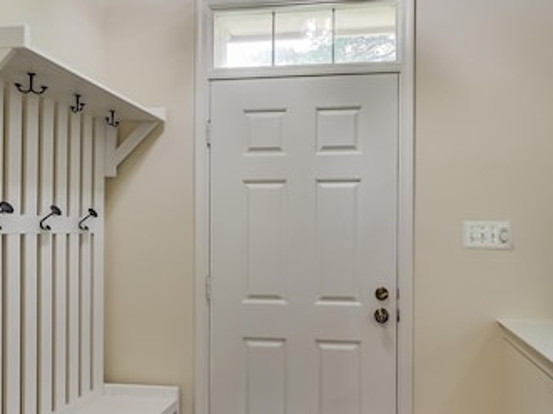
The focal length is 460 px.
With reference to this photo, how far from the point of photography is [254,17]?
92.5 inches

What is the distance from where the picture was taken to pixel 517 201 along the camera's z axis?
195 cm

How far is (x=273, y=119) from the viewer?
2.22 meters

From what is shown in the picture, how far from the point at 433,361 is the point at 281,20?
1.77m

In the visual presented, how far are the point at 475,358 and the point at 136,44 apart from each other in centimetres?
221

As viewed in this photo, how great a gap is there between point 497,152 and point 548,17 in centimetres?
63

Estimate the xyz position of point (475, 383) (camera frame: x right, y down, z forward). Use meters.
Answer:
(0.90, 0.79, 1.94)

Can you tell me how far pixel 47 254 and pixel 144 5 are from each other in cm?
131

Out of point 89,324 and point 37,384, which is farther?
point 89,324

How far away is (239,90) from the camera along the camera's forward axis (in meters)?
2.26

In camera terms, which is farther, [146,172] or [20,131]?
[146,172]

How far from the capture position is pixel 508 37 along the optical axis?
2.00 m

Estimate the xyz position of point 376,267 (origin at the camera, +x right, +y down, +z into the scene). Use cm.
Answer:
(47, 28, 207)

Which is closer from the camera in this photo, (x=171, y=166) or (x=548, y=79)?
(x=548, y=79)

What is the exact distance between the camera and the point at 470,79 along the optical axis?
2029mm

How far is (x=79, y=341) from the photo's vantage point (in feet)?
6.83

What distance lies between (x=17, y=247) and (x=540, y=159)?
6.99 ft

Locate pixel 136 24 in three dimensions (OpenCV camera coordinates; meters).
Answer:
(-0.68, -0.90, 2.42)

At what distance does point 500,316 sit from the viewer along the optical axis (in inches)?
76.2

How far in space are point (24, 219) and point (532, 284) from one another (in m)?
2.07

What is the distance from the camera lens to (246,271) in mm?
2219
